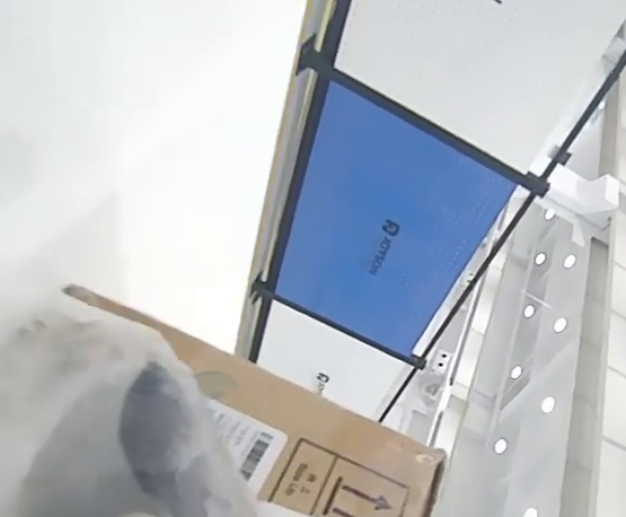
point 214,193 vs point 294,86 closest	point 214,193
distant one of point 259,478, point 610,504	point 610,504
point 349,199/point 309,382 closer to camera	point 349,199
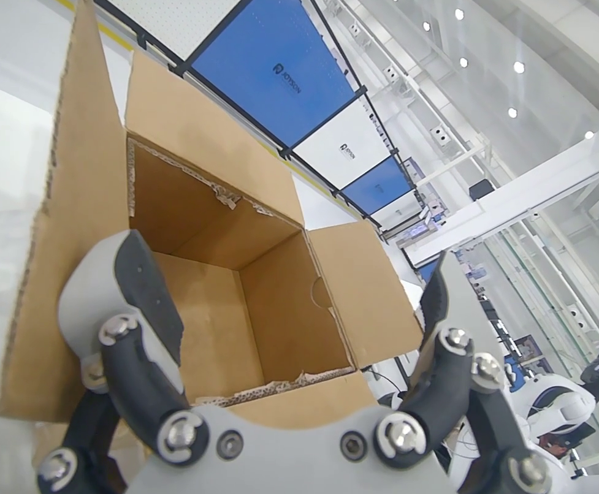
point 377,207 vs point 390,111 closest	point 377,207
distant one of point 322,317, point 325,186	point 325,186
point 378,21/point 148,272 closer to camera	point 148,272
